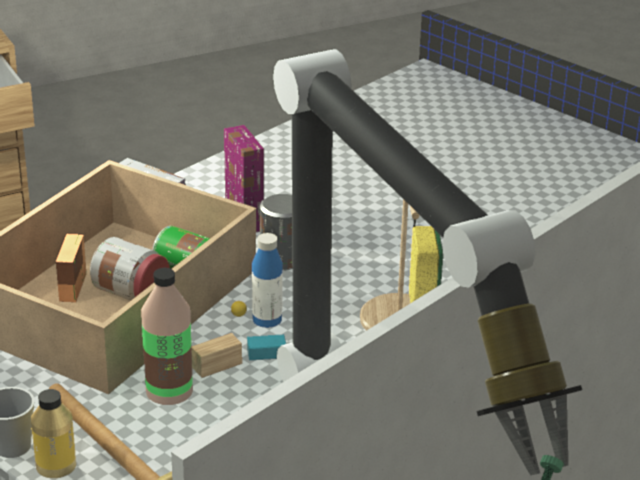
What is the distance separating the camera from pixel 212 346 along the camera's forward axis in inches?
87.27

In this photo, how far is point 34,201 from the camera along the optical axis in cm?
431.4

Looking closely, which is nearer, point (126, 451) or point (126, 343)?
point (126, 451)

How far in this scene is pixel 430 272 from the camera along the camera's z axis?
2.039 m

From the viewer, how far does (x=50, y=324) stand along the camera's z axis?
2.175m

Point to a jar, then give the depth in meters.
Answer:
(124, 268), 2.330 meters

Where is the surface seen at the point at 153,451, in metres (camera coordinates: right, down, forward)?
(-0.233, 0.296, 2.071)

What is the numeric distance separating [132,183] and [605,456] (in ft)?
3.112

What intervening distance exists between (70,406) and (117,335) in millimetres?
123

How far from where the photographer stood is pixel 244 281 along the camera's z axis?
2.443 m

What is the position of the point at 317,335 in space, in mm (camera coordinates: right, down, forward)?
(-3, 131, 2029)

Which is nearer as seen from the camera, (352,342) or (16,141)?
(352,342)

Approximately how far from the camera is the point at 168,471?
6.680 feet

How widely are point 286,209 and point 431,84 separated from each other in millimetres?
773

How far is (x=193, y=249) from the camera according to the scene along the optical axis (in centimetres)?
239.2

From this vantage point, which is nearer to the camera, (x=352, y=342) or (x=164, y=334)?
(x=352, y=342)

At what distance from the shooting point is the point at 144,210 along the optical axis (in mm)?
2535

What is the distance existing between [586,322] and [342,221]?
50.4 centimetres

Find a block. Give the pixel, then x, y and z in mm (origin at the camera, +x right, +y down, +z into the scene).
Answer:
(264,346), at (-84, 162, 2248)
